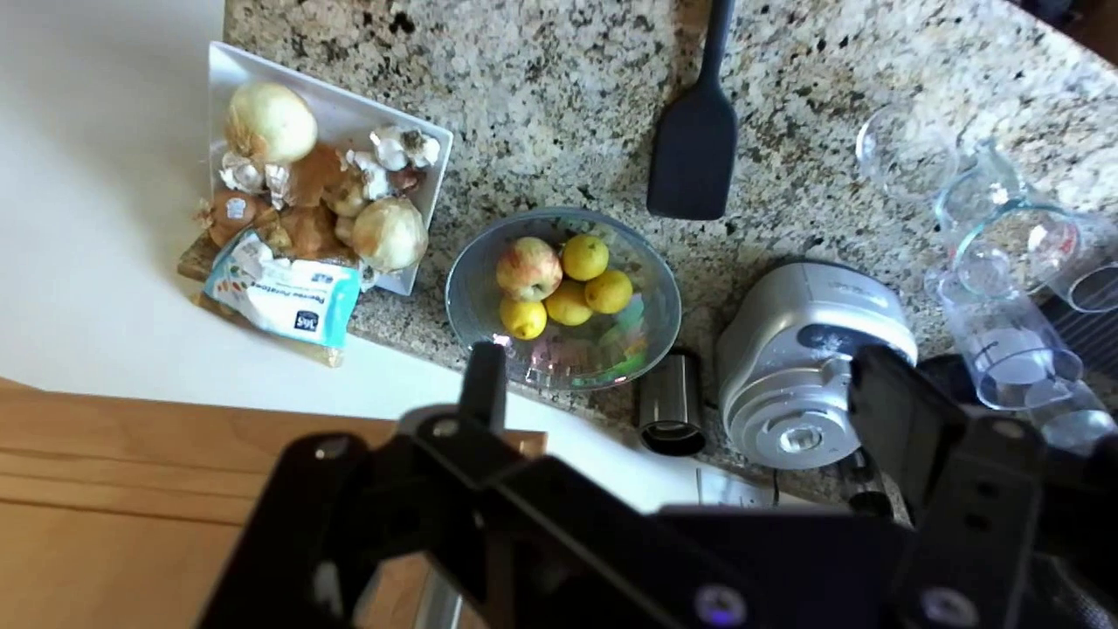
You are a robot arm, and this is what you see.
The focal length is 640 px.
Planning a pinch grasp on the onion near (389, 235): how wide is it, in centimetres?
8.9 cm
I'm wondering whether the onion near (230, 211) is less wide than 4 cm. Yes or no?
no
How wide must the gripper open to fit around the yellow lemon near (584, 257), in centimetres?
5.8 cm
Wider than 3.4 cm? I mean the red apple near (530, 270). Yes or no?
yes
